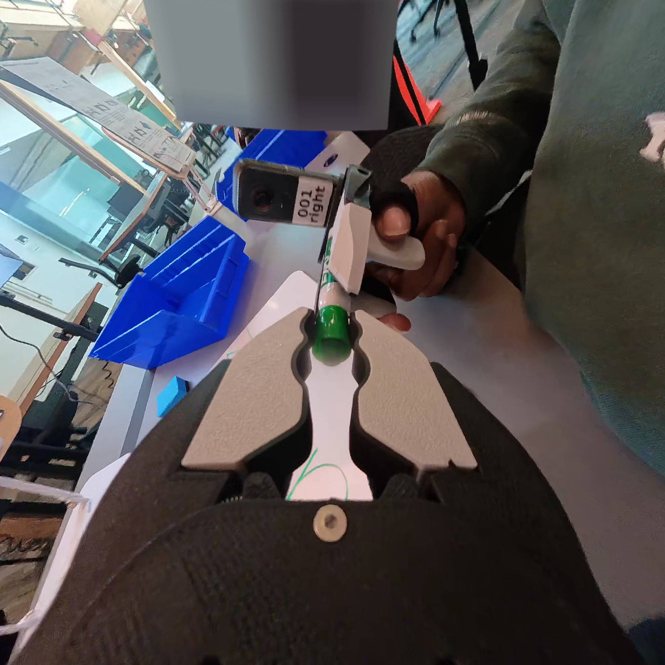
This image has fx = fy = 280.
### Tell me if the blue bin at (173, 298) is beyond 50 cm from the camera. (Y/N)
Y.

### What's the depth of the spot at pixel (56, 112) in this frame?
Approx. 472.1 cm.

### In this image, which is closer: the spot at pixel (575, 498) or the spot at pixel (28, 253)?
The spot at pixel (575, 498).

